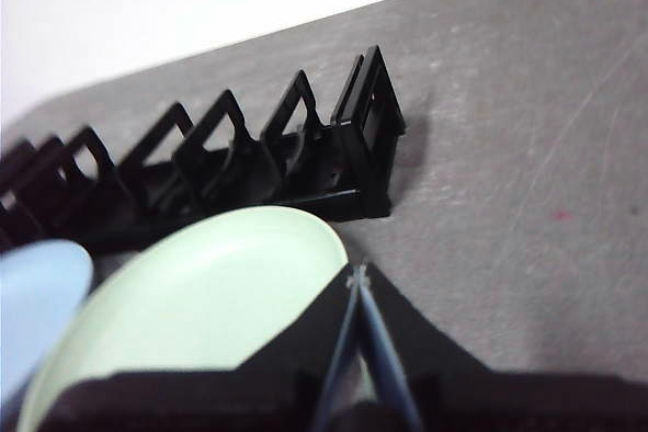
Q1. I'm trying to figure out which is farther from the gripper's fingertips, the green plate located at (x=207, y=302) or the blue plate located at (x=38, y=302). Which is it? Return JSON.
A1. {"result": "blue plate"}

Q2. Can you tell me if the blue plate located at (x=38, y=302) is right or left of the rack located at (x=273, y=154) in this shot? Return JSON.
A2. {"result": "left"}

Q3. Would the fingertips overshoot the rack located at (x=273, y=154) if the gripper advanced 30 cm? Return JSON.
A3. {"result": true}

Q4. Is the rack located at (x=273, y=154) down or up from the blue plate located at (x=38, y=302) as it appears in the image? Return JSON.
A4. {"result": "up"}

